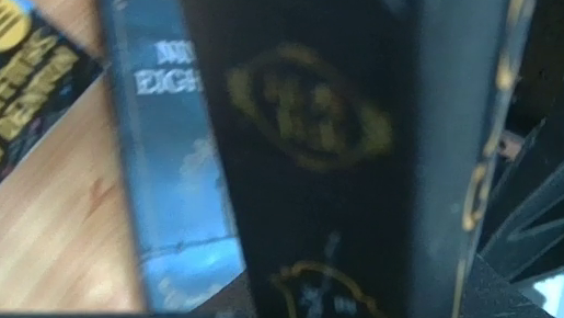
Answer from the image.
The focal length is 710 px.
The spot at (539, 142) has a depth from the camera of 21.9cm.
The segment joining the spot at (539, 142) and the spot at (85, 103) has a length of 29.4cm.
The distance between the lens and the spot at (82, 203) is 42.2cm.
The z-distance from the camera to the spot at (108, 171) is 43.4cm.
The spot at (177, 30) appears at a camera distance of 46.0cm.
